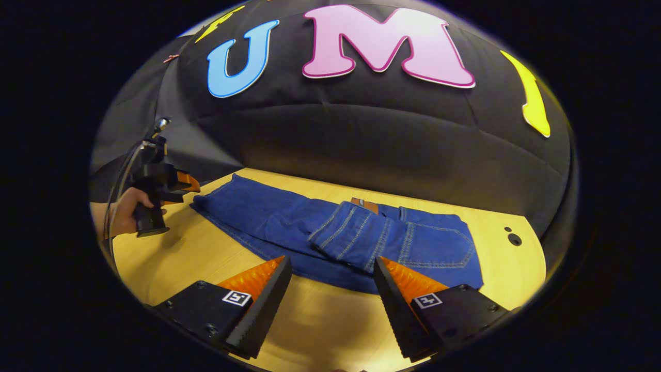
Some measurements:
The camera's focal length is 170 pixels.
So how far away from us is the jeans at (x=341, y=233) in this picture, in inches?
Estimated at 9.0 in.
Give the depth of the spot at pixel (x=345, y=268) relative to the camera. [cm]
Maybe 20.3 cm.
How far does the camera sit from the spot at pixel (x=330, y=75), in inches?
10.3 in from the camera.
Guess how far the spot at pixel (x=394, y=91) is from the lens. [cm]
Looks like 24.5 cm.
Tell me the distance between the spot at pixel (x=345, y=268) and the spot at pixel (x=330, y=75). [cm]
roughly 39.3 cm
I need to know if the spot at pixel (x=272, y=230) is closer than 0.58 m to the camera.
yes
